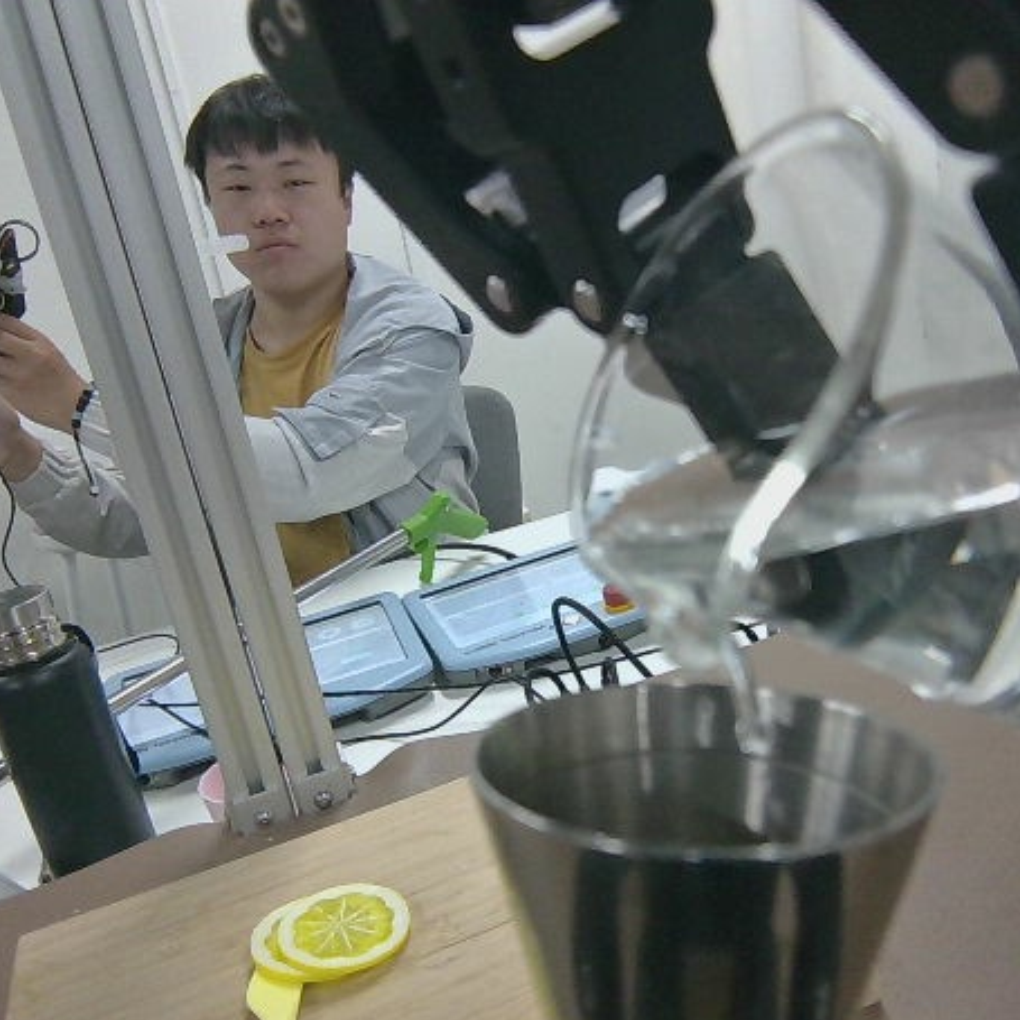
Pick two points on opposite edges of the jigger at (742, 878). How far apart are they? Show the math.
True size ≈ 5.7 cm
Edge pixels: (505, 878), (904, 878)
Apparent size = 904 − 505 = 399 px
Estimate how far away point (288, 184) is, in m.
1.175
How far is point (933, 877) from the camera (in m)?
0.463
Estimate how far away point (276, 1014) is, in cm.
41.4
